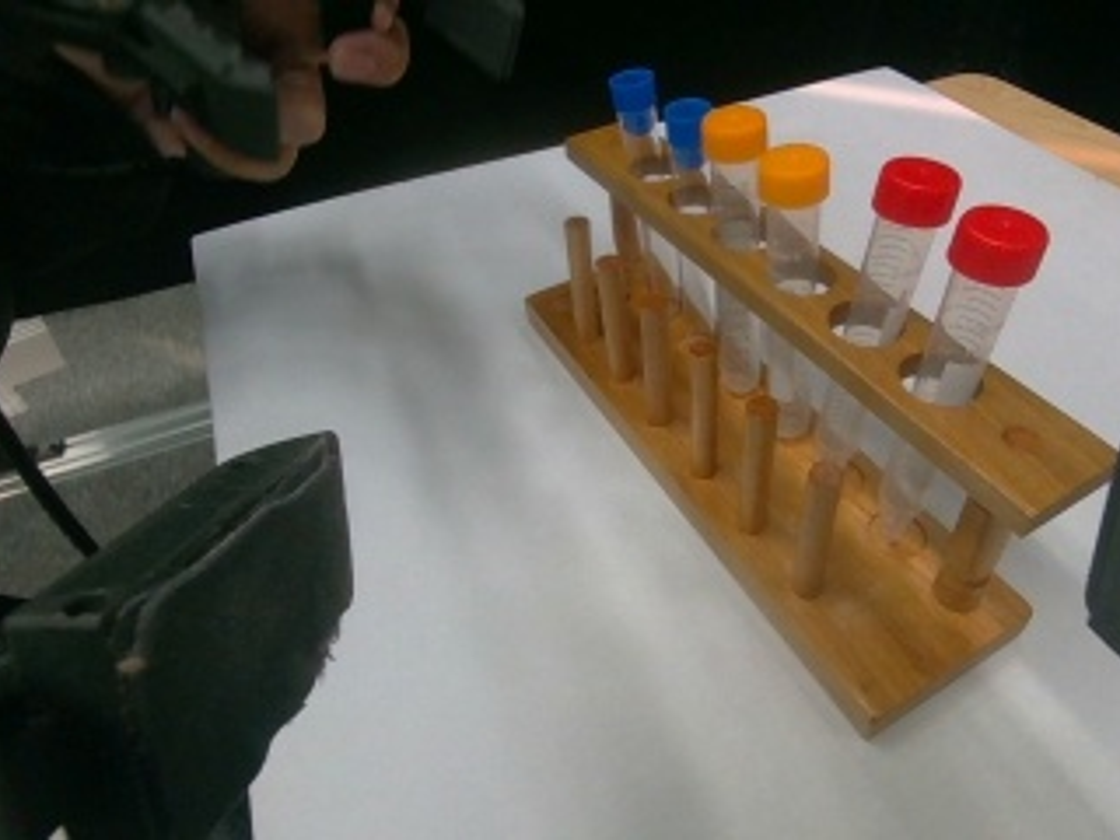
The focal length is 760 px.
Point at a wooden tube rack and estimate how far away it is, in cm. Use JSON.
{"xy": [890, 614], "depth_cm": 23.8}
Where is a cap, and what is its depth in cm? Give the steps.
Position in the image: (999, 246)
Edge pixels: (955, 231), (1041, 259)
Size in pixels = √((1041 - 955)² + (259 - 231)²) = 90 px
Physical size ≈ 2.0 cm
Depth = focal length · physical size / size in pixels = 760 · 2.0 / 90 = 16.9 cm
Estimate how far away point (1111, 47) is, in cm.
128.7
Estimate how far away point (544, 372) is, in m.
0.348
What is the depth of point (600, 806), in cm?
21.5
